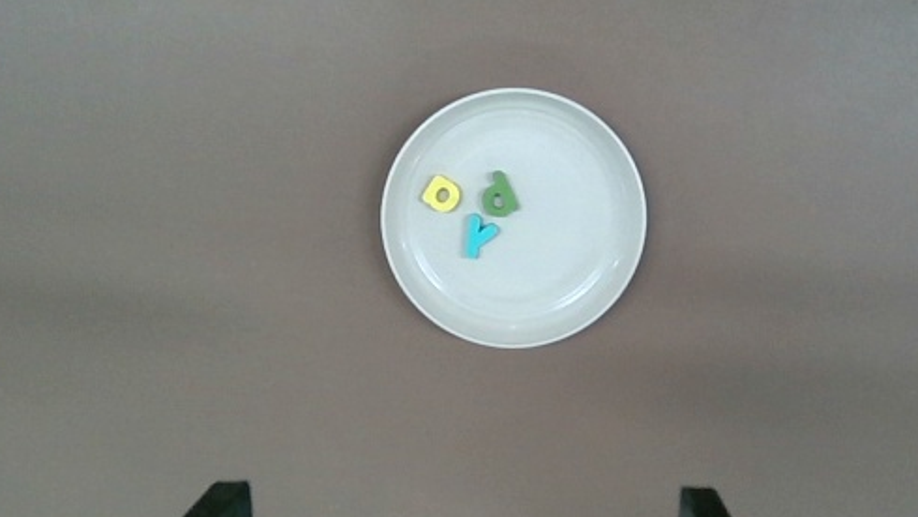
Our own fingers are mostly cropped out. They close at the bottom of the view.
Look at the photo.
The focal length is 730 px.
required lateral move for the beige plate @ [562, 283] = Right
the beige plate @ [562, 283] distance along gripper axis = 411 mm
